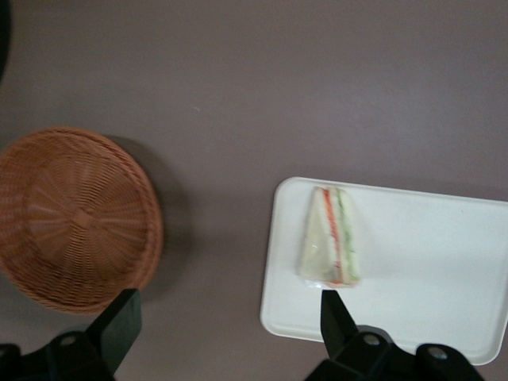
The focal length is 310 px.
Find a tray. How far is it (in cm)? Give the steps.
Position in the image: (432, 250)
Edge pixels: (382, 329), (399, 190)
Size in pixels = √((399 − 382)² + (329 − 190)²) = 140 px
True size ≈ 22.8 cm
Distance = focal length × true size / size in pixels = 310 × 22.8 / 140 = 50.5 cm
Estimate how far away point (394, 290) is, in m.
0.487
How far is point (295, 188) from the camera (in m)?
0.476
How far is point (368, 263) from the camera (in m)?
0.484
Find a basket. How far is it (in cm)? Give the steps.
Position in the image: (82, 218)
Edge pixels: (81, 128), (81, 313)
Size in pixels = 313 − 128 = 185 px
True size ≈ 28.5 cm
Distance = focal length × true size / size in pixels = 310 × 28.5 / 185 = 47.8 cm
